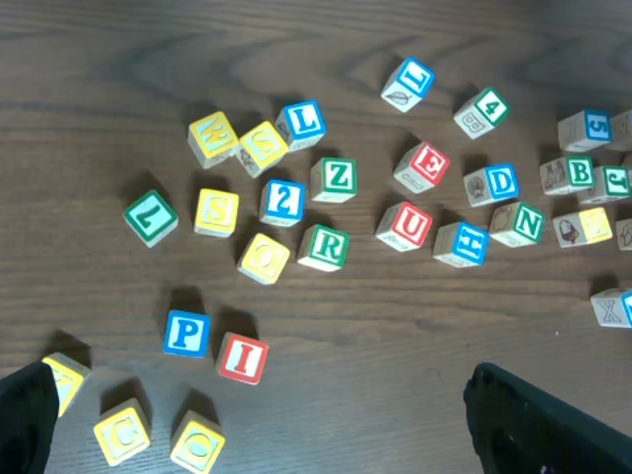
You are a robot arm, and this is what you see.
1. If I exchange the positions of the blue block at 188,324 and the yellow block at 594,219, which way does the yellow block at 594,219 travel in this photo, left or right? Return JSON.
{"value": "left"}
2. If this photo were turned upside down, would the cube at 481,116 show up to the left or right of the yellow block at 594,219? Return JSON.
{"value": "right"}
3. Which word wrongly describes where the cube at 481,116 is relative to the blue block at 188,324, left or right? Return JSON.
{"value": "left"}
